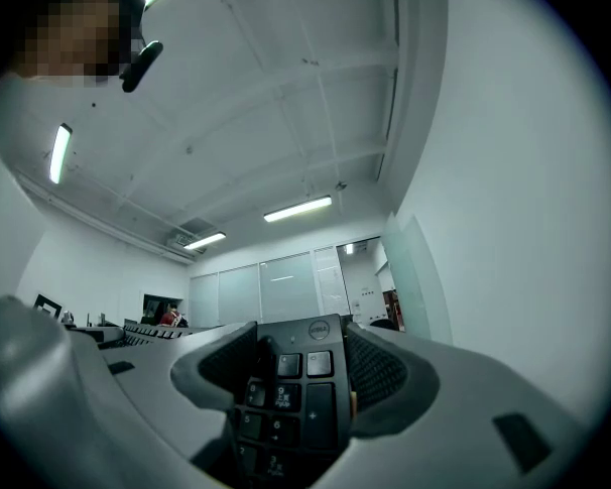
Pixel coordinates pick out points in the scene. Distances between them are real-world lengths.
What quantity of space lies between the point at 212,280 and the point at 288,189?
2.866 meters

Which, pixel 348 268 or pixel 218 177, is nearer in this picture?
pixel 218 177

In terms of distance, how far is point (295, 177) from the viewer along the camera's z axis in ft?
9.240

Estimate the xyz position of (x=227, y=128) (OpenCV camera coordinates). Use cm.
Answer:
(-106.3, -161.8, 167.0)

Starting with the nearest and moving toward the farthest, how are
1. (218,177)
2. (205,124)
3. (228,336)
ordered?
1. (228,336)
2. (205,124)
3. (218,177)

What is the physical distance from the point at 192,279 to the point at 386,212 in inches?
201.22

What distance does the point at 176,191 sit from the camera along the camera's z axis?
2.362 meters

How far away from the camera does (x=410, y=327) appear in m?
1.905

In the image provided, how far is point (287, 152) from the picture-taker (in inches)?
92.40

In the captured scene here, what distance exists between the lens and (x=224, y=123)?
1.586 m

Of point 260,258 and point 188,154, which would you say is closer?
point 188,154

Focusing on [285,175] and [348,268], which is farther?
[348,268]

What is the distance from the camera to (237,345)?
0.215 ft

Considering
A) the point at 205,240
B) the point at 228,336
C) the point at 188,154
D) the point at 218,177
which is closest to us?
the point at 228,336

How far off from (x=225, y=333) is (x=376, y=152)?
3089 mm

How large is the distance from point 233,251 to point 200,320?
1.939m

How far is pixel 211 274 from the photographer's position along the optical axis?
341.8 centimetres

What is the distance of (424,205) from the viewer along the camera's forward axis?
1.567 meters

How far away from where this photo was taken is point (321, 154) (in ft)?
7.906

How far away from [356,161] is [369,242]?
1.690 metres

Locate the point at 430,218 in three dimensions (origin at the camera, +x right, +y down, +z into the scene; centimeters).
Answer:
(147.2, -31.8, 151.3)

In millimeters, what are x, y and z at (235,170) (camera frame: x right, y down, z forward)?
(-1245, -1331, 2431)

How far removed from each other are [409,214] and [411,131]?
1137mm
